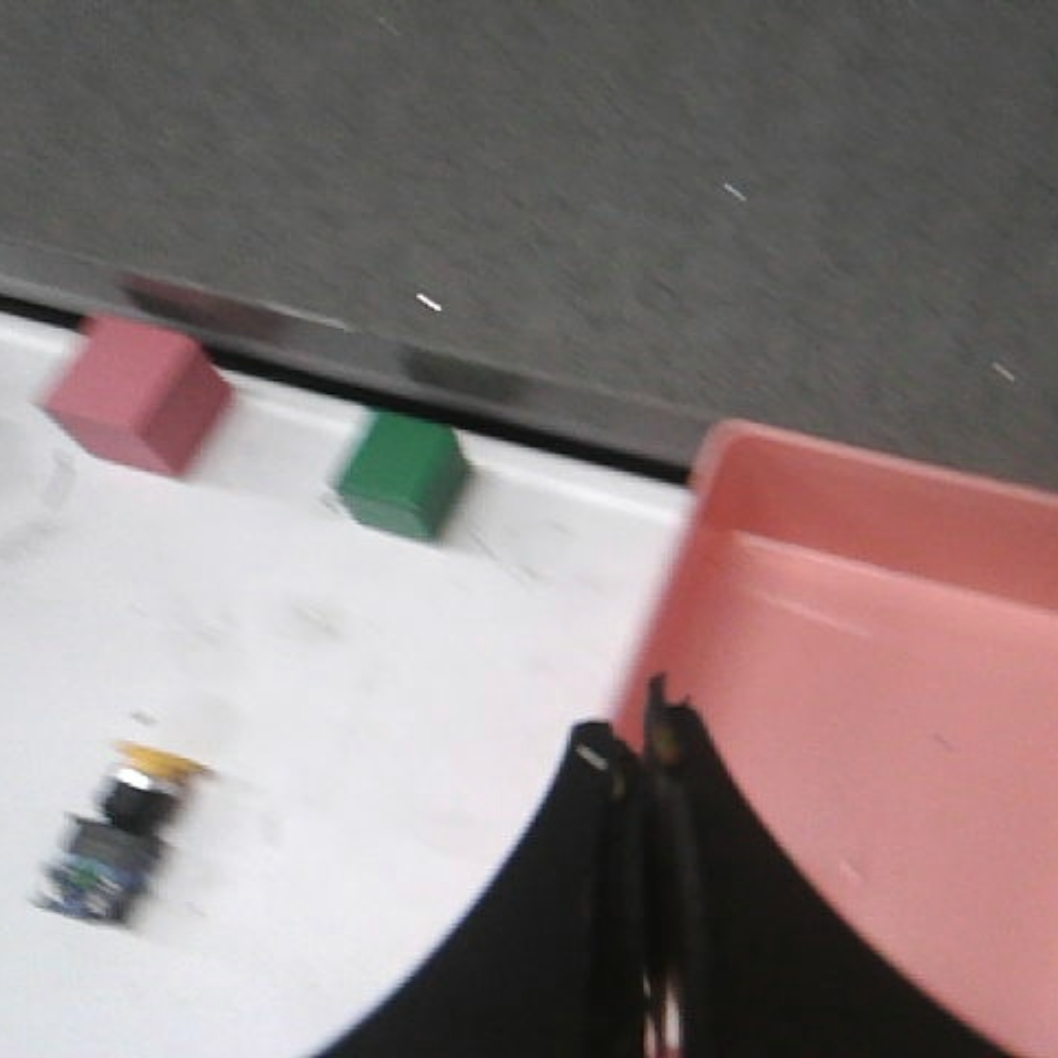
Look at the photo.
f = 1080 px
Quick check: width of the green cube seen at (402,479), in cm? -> ~5.3 cm
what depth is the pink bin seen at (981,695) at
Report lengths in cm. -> ~51.5 cm
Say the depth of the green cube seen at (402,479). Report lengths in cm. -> ~53.4 cm
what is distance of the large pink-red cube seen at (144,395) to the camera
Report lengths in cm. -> ~55.3 cm
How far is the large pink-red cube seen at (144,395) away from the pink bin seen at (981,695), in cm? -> ~43.8 cm
